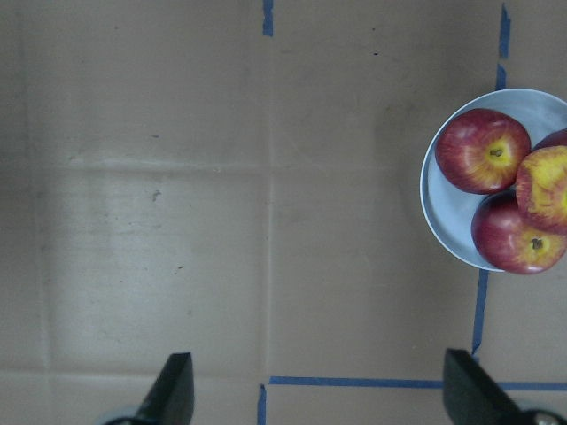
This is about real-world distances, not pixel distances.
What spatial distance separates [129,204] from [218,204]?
3.71 inches

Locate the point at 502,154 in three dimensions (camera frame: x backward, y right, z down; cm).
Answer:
(-35.5, 18.9, -5.1)

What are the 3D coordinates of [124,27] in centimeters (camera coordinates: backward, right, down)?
(-40.9, -16.0, -18.6)

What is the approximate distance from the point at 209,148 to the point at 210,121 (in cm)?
2.7

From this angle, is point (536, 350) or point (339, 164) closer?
point (339, 164)

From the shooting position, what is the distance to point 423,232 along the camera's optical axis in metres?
0.438

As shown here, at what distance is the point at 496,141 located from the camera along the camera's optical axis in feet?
1.159

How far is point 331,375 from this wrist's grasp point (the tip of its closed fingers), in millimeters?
332

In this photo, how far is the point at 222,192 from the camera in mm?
434

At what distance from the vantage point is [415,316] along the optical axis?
1.487 feet

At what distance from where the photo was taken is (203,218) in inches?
17.25

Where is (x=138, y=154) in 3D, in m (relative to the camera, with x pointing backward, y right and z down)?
(-0.428, -0.152, -0.062)

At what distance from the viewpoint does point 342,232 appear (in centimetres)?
43.9

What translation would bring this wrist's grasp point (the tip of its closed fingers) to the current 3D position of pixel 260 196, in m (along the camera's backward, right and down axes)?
(-0.274, -0.038, -0.077)

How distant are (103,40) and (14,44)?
0.091 meters

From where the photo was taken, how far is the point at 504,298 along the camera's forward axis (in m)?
0.450

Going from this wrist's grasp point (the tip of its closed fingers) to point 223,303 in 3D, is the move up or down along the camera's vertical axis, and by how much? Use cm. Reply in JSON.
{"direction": "down", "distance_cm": 4.1}

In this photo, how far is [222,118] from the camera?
422mm

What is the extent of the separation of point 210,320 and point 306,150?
8.44 inches

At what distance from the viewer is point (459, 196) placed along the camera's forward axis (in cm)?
42.6

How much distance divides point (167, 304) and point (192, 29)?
28.9 centimetres

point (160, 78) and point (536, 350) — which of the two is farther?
point (536, 350)

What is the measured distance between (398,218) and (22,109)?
1.334 ft

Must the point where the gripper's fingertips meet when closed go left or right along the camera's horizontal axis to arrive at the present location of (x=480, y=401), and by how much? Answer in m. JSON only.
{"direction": "right", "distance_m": 0.044}
